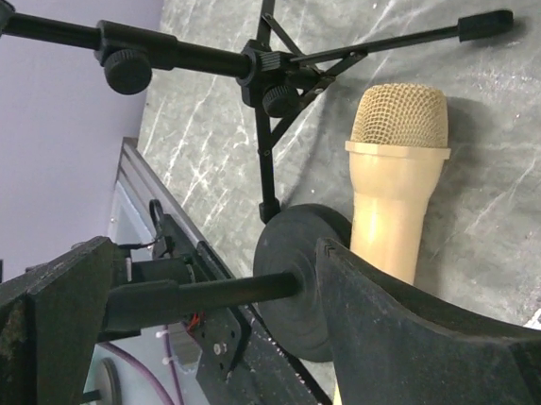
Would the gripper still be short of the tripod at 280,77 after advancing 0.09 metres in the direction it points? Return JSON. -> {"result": true}
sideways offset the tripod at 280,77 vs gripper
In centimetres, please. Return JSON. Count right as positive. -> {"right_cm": 3.5}
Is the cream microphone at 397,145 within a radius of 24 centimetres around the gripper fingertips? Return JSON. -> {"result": true}
